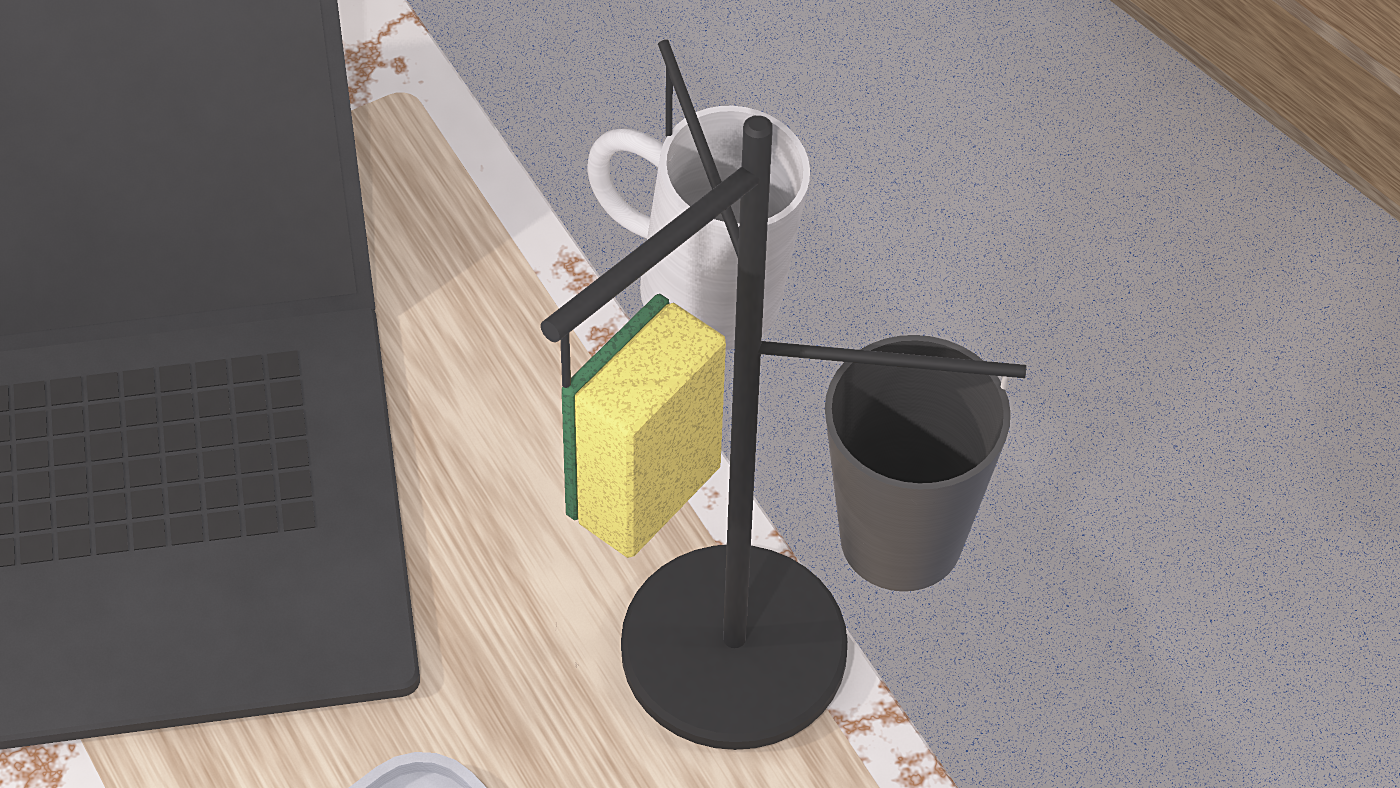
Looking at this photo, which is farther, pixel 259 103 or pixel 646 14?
pixel 646 14

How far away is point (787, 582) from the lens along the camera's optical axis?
155.6 centimetres

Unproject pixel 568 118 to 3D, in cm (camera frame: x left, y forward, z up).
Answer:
(11.3, 263.9, 23.6)

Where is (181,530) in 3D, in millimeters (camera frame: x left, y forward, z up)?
(264, 1570, -70)

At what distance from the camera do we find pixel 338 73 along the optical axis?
1.59m

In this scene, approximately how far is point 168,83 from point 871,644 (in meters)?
0.94

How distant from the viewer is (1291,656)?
2352 millimetres

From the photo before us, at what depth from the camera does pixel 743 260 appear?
49.95 inches

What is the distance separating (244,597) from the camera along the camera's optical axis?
154.9 centimetres

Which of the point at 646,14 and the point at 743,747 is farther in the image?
the point at 646,14

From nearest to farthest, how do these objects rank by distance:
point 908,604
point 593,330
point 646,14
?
1. point 593,330
2. point 908,604
3. point 646,14

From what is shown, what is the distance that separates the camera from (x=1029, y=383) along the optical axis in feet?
8.17

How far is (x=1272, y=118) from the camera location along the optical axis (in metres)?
2.64

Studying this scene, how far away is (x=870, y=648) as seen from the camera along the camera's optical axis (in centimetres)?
235.1

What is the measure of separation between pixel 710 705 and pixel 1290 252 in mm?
1192

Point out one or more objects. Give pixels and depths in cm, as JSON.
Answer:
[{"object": "cup", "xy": [911, 447], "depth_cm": 138.6}]

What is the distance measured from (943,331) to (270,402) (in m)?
1.00

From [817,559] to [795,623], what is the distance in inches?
33.61
